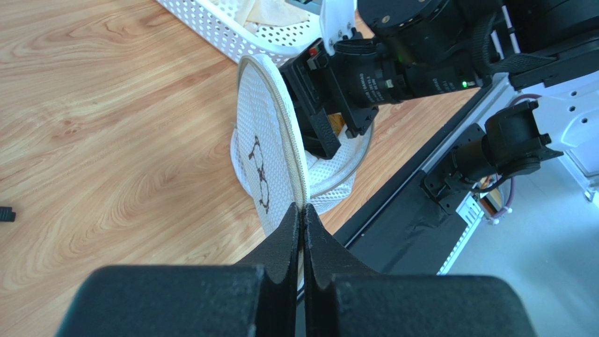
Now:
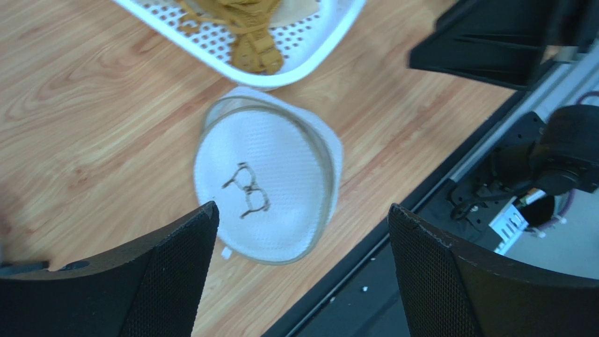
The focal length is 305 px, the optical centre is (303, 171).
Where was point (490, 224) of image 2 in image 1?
[456, 210]
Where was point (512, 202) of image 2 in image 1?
[470, 194]
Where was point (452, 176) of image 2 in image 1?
[423, 167]
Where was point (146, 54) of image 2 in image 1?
[153, 28]
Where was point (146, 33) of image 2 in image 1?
[154, 12]
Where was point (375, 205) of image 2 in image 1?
[362, 185]
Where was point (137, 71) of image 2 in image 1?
[143, 41]
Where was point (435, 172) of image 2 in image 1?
[409, 163]
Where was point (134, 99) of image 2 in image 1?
[137, 64]
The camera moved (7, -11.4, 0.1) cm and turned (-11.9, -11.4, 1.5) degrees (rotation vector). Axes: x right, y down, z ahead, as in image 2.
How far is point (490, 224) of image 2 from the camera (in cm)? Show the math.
Match in image 1: (456, 210)
Lens distortion: small
Corrected for the turn = (456, 210) rotated by (11.9, 11.4, -1.5) degrees = (541, 142)
Shift in y = 142 − 224 = -82 px
Pixels from centre = 142 − 171 = -29 px
Depth = (focal length × move down − pixels from centre × move ahead) / shift = (305 × (-11.4) − (-29) × 0.1) / (-82) = (-3477 − (-2.9)) / (-82) = -3474.1 / (-82) = 42.4 cm
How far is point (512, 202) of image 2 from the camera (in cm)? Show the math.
Match in image 1: (470, 194)
Lens distortion: small
Corrected for the turn = (470, 194) rotated by (11.9, 11.4, -1.5) degrees = (562, 123)
Shift in y = 123 − 202 = -79 px
Pixels from centre = 123 − 171 = -48 px
Depth = (focal length × move down − pixels from centre × move ahead) / shift = (305 × (-11.4) − (-48) × 0.1) / (-79) = (-3477 − (-4.8)) / (-79) = -3472.2 / (-79) = 44.0 cm
